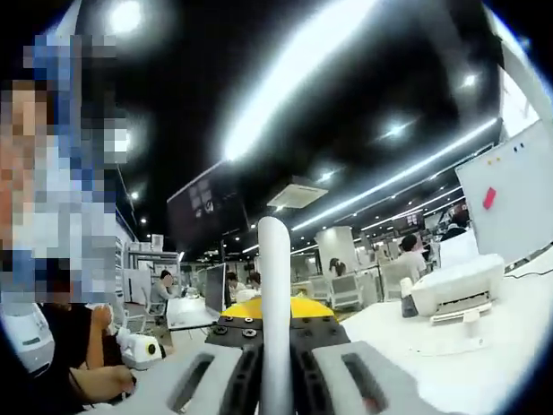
Prompt: Along the viewing direction, how far away is the surface at (214, 259), in m? A rough figure will do. Reply in plain English.
Response: The photo places the surface at (214, 259) at a depth of 4.9 m.

Prompt: Please report the distance between the lens and the dark cup near (409, 306). In m, please. A rough figure will do. Reply in plain English.
Response: The range from the camera to the dark cup near (409, 306) is 0.6 m.

Prompt: Please give distance of the dark cup near (409, 306) from the held sheet near (274, 309). In m, please. A rough figure will do. Reply in plain English.
Response: As the crow flies, the dark cup near (409, 306) to the held sheet near (274, 309) is 0.8 m.

Prompt: Is the held sheet near (274, 309) less than 0.11 m from the camera? Yes or no?
Response: Yes

Prompt: For my depth test, please say which of the surface at (403, 294) and the surface at (336, 203) is the farther object. Reply in plain English.
Response: Of the surface at (403, 294) and the surface at (336, 203), the camera is farther from the surface at (336, 203).

